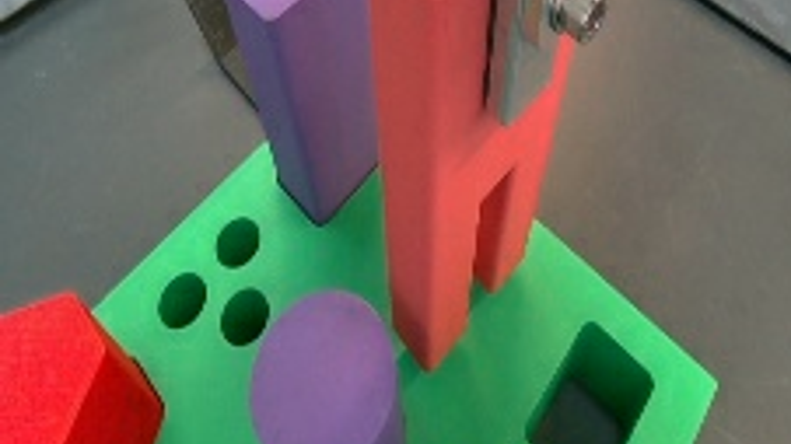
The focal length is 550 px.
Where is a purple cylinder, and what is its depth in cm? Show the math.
Position in the image: (327, 414)
Endpoints: (253, 418), (395, 399)
Span in the image = √((395 - 253)² + (418 - 399)²) = 143 px
Real span ≈ 4.7 cm
Depth = focal length · real span / span in the image = 550 · 4.7 / 143 = 18.1 cm
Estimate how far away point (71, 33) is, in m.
0.417
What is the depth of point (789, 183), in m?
0.341
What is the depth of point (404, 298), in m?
0.214
